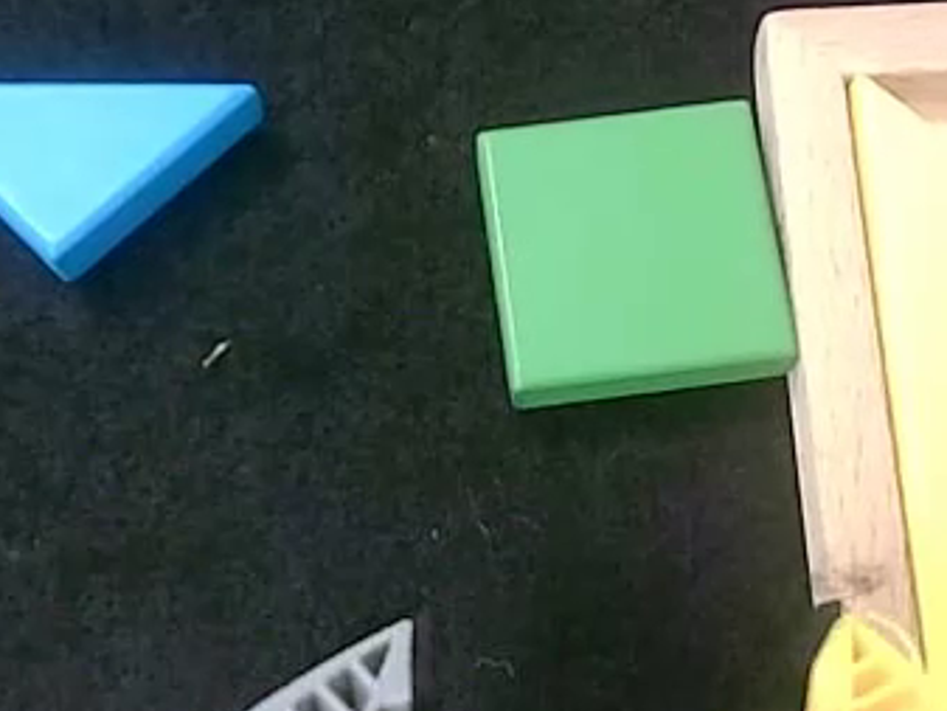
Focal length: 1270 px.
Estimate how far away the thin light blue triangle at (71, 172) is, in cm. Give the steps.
True span ≈ 2.5 cm
Endpoints: (71, 82), (71, 279)
Span in the image = 279 − 82 = 197 px
Distance = focal length × true span ÷ span in the image = 1270 × 2.5 ÷ 197 = 16.1 cm
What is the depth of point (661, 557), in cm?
15.5
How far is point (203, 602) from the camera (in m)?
0.153
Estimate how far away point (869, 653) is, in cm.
12.3
